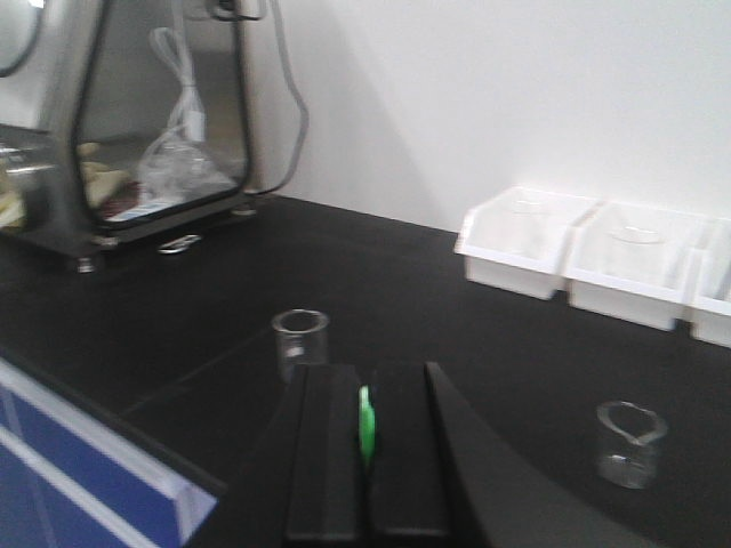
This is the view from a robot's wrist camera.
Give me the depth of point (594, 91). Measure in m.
Depth: 0.921 metres.
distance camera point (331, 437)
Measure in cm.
That's 9.6 centimetres.
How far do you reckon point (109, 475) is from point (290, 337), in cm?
The distance is about 30.3 centimetres.
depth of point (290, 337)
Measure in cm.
It's about 61.8 centimetres away.
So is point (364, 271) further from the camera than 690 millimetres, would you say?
yes
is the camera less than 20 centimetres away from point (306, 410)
yes
